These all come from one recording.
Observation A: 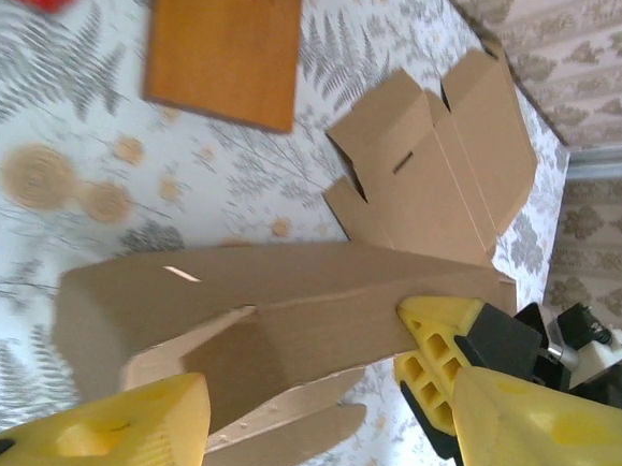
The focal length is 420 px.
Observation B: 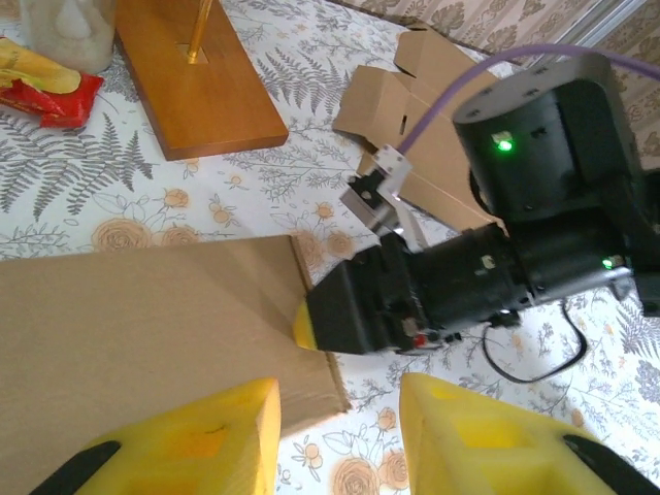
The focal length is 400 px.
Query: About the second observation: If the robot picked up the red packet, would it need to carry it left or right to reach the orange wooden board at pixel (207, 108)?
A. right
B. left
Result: A.
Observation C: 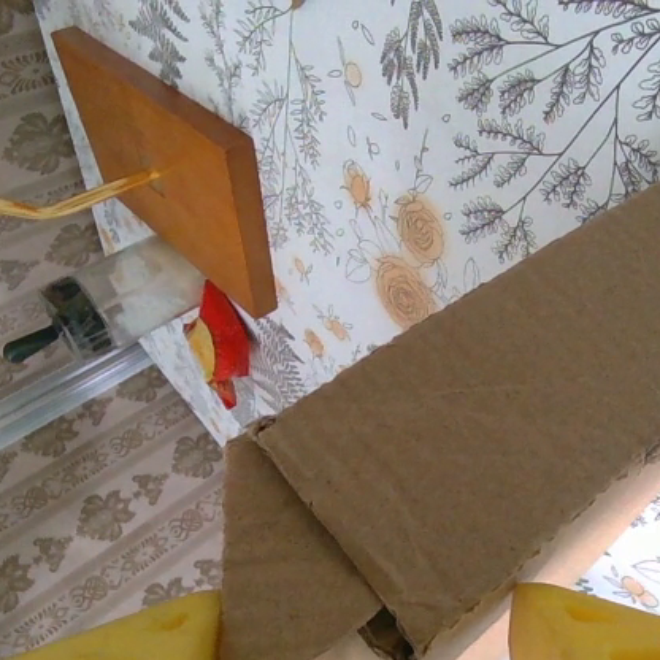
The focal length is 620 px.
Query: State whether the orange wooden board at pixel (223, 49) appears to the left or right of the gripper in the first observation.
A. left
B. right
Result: A.
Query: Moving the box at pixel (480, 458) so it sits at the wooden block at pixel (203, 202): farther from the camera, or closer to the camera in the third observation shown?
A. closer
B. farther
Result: B.
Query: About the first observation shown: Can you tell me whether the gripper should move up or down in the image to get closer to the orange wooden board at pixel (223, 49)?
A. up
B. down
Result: A.
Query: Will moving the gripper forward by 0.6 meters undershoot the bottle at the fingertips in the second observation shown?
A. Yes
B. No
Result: B.
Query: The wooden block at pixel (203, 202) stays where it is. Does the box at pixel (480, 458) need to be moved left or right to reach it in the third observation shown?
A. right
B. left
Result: B.
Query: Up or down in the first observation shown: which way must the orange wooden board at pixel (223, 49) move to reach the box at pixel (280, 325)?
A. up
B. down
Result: B.
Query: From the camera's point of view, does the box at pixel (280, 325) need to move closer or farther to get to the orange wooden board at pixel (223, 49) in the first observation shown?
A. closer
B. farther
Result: B.
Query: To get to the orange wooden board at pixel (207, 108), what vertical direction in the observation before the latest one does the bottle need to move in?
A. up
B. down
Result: B.
